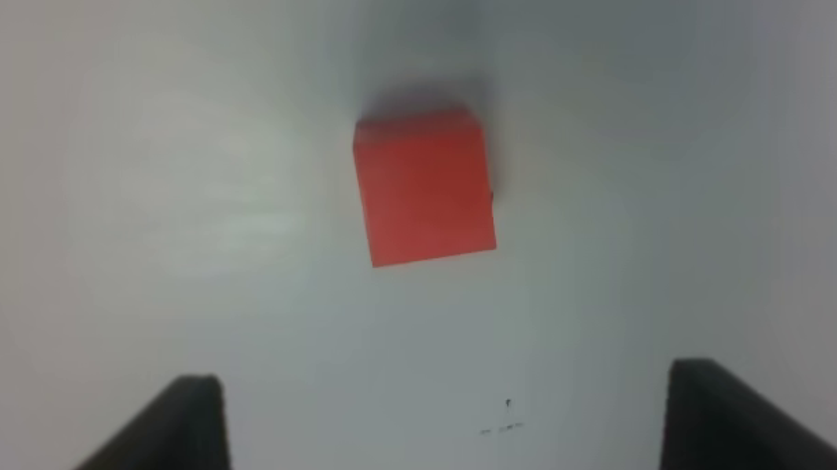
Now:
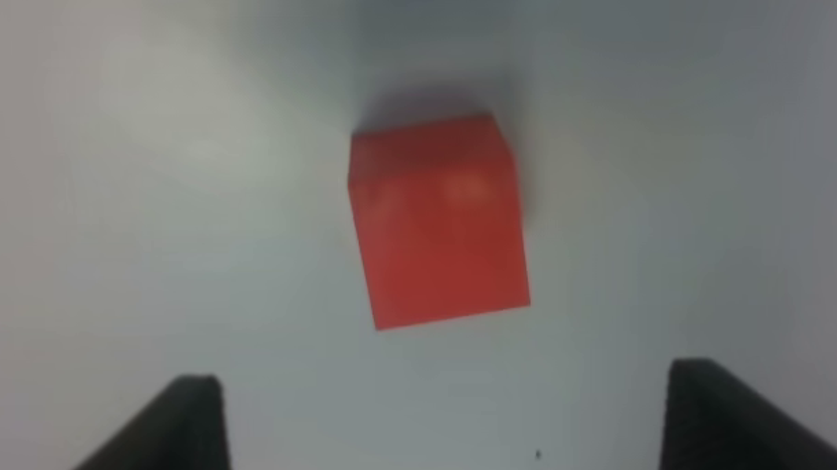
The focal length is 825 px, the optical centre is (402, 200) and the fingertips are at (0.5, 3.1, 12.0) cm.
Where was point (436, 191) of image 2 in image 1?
[422, 154]
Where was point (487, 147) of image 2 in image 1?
[463, 126]
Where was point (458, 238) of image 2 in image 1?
[439, 192]
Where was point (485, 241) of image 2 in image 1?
[461, 195]
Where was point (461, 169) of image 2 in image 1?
[441, 140]
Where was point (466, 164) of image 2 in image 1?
[446, 136]
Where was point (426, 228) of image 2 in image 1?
[414, 184]
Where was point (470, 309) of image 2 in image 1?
[448, 251]
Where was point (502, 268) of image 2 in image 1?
[474, 218]
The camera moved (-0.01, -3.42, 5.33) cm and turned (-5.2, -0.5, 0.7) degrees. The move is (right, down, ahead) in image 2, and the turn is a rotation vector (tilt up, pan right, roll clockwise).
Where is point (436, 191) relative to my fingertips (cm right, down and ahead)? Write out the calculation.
Match in image 1: (422, 154)
Lens distortion: small
Without the rotation = (422, 154) rotated by (5.2, 0.5, -0.7) degrees = (428, 78)
Parallax in y = 78 − 191 = -113 px
Pixels from centre = 78 − 200 = -122 px
Depth = (focal length × move down − pixels from centre × move ahead) ÷ parallax = (825 × (-3.42) − (-122) × 5.33) ÷ (-113) = (-2821.5 − (-650.26)) ÷ (-113) = -2171.24 ÷ (-113) = 19.2 cm
Right of the camera = (x − centre x) × depth ÷ focal length = (436 − 402) × 19.2 ÷ 825 = 0.8 cm
Down from the camera = (y − centre y) × depth ÷ focal length = (191 − 200) × 19.2 ÷ 825 = -0.2 cm
From the fingertips = (right, down, depth) − fingertips = (0.8, -0.2, 19.2) − (0.5, 3.1, 12.0) = (0.3, -3.3, 7.2) cm
Between the fingers? no
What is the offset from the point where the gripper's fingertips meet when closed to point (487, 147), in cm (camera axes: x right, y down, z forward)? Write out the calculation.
Match in image 1: (463, 126)
Lens distortion: small
Without the rotation = (463, 126) rotated by (5.2, 0.5, -0.7) degrees = (470, 49)
Parallax in y = 49 − 147 = -98 px
Pixels from centre = 49 − 200 = -151 px
Depth = (focal length × move down − pixels from centre × move ahead) ÷ parallax = (825 × (-3.42) − (-151) × 5.33) ÷ (-98) = (-2821.5 − (-804.83)) ÷ (-98) = -2016.67 ÷ (-98) = 20.6 cm
Right of the camera = (x − centre x) × depth ÷ focal length = (487 − 402) × 20.6 ÷ 825 = 2.1 cm
Down from the camera = (y − centre y) × depth ÷ focal length = (147 − 200) × 20.6 ÷ 825 = -1.3 cm
From the fingertips = (right, down, depth) − fingertips = (2.1, -1.3, 20.6) − (0.5, 3.1, 12.0) = (1.6, -4.4, 8.6) cm
Between the fingers? no
